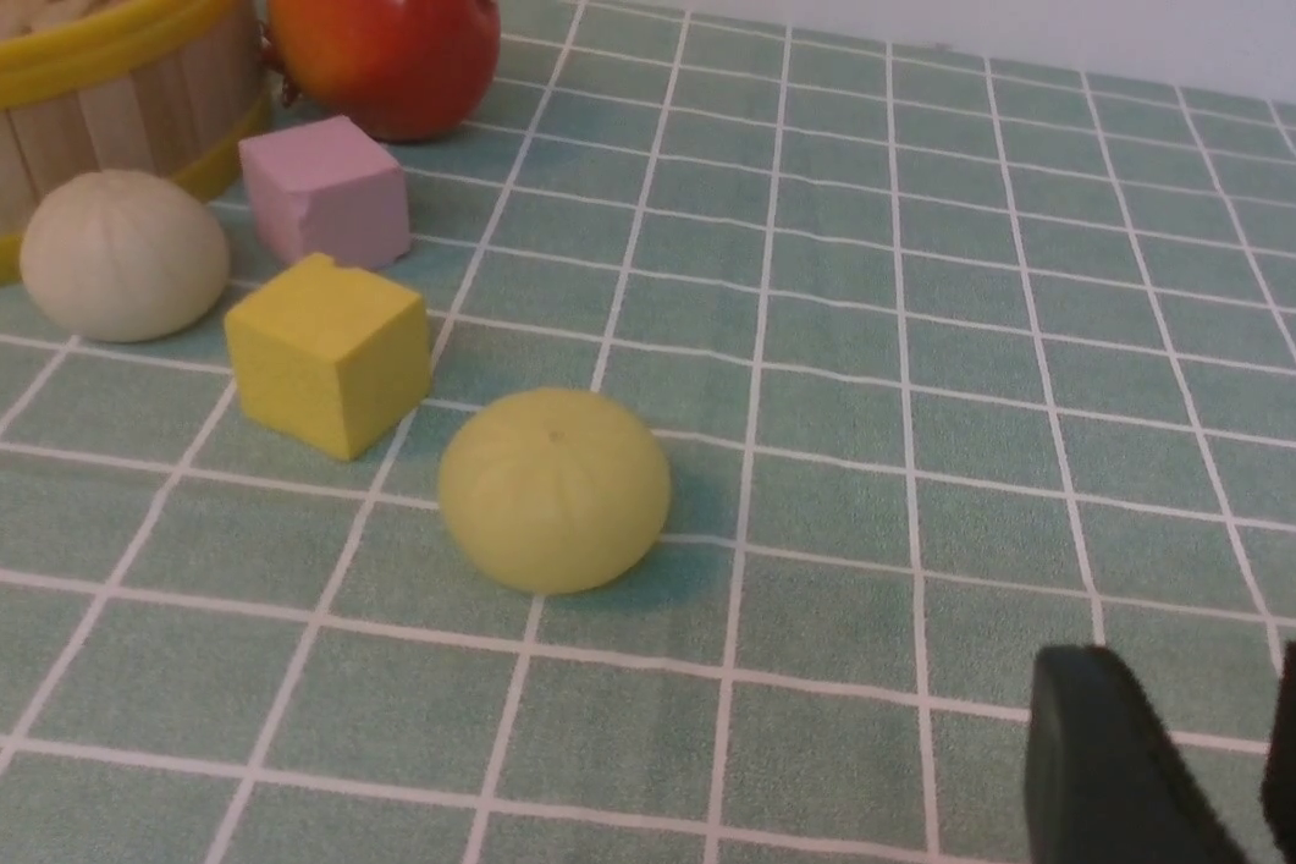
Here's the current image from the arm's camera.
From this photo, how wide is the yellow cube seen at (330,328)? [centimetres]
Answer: ~5.4 centimetres.
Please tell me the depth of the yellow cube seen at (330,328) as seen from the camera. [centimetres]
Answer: ~28.1 centimetres.
